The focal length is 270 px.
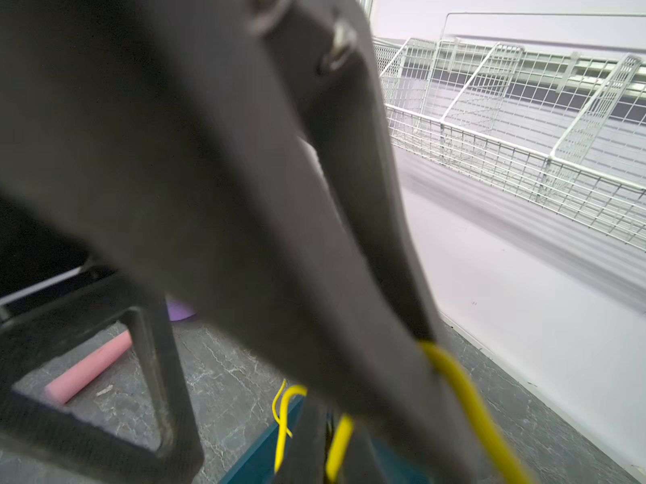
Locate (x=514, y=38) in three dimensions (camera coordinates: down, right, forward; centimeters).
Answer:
(-25.5, 25.5, 34.9)

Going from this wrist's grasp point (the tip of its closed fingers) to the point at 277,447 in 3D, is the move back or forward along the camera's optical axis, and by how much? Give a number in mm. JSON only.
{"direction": "back", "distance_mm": 30}

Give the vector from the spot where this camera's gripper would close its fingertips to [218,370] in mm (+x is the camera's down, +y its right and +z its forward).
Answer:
(106, -135, 260)

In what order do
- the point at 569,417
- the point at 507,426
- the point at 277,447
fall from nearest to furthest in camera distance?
the point at 277,447
the point at 507,426
the point at 569,417

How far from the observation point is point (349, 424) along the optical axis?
0.233 feet

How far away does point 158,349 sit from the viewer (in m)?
0.11

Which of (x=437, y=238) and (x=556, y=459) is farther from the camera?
(x=437, y=238)

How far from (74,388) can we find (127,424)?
0.07 meters

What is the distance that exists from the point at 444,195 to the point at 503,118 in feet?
0.46

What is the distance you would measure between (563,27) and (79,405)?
2.249 ft

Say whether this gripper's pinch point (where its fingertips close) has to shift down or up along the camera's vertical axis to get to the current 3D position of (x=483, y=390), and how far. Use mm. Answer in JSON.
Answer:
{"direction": "down", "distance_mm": 152}

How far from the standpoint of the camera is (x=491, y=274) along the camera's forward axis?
0.45m

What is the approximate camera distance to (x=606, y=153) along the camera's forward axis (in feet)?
1.02

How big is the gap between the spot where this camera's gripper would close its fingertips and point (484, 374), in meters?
0.42

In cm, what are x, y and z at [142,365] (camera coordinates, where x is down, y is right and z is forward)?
(4.5, -7.0, 10.7)

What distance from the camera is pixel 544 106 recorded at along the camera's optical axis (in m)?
0.34

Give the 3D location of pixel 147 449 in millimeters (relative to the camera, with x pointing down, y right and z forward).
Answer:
(64, -58, 93)

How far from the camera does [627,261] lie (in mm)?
325

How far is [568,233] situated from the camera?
0.36 meters

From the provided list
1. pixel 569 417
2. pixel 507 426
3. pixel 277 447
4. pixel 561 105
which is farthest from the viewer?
pixel 569 417

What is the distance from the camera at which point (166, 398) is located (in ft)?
0.34

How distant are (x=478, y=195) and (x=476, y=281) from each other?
0.14 metres

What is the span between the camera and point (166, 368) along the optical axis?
0.350 feet

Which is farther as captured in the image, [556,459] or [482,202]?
[482,202]

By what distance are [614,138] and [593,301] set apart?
0.19 meters

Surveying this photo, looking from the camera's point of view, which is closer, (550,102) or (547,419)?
(550,102)

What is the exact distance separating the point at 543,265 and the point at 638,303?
0.324 feet
